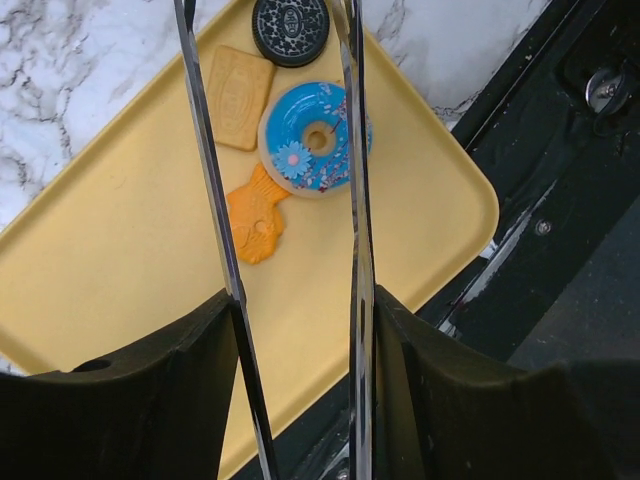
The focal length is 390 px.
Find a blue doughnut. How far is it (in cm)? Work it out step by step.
Location: (305, 170)
Opposite edges: (301, 84), (305, 195)
Size in the image = sqrt((305 - 301)^2 + (195 - 84)^2) = 111 px
Real size: about 6.3 cm
Depth = focal length * real size / size in the image = 390 * 6.3 / 111 = 22.1 cm
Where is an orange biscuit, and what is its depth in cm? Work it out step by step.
Location: (241, 79)
Opposite edges: (224, 144), (246, 54)
Size in the image = sqrt((246 - 224)^2 + (144 - 54)^2) = 93 px
Real size: about 5.5 cm
Depth = focal length * real size / size in the image = 390 * 5.5 / 93 = 23.1 cm
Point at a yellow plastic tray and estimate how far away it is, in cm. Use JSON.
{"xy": [110, 257], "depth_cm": 25.5}
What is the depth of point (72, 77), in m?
0.235
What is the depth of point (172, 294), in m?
0.264
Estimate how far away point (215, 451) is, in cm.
10.2
